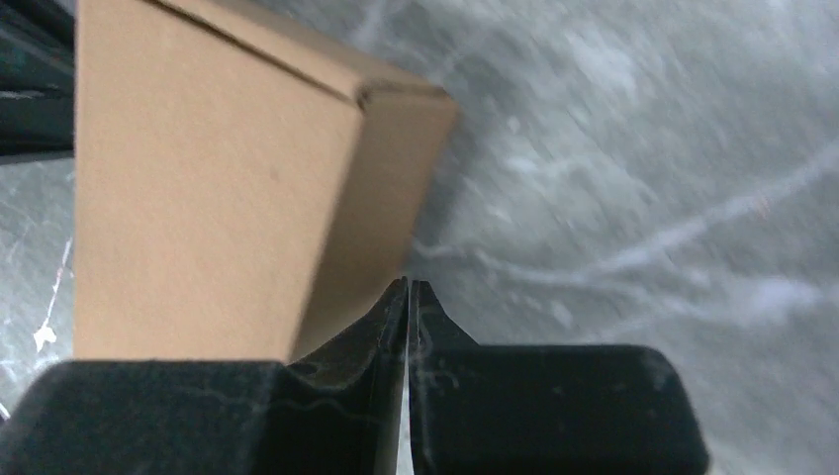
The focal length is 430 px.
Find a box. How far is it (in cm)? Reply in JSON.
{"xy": [260, 139], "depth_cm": 10.3}
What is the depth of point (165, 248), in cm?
12.9
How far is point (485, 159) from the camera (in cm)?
13.5
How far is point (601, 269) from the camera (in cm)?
13.0
